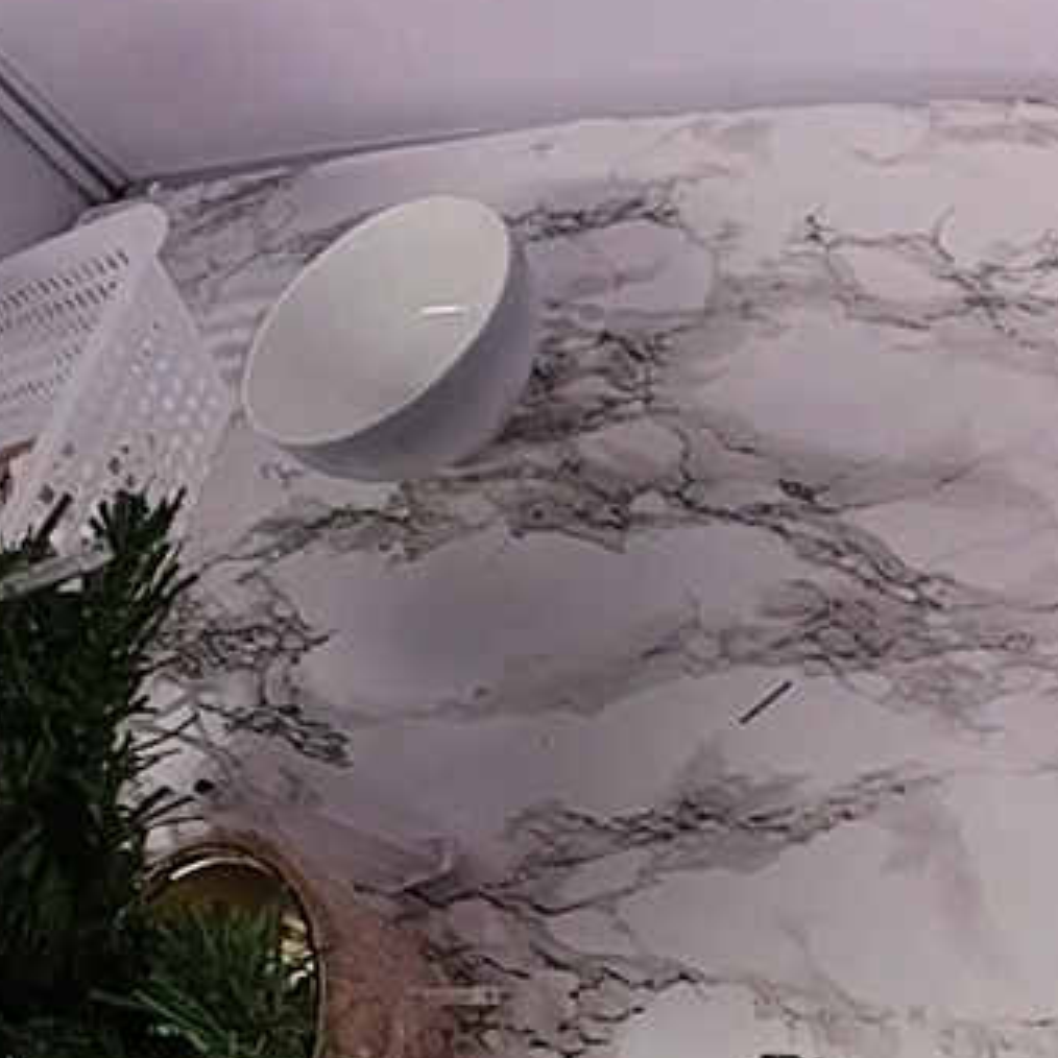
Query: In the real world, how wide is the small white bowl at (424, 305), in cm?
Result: ~10.8 cm
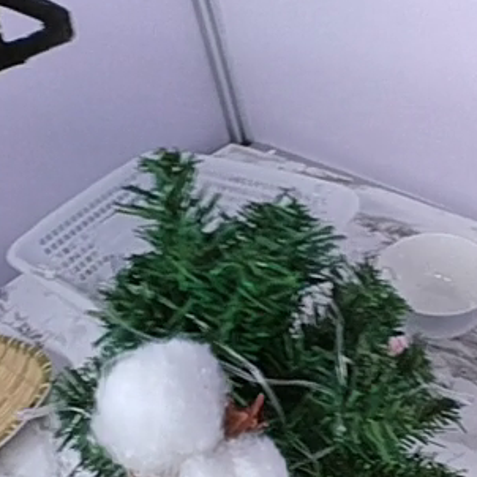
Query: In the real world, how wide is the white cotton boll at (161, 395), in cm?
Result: ~2.7 cm
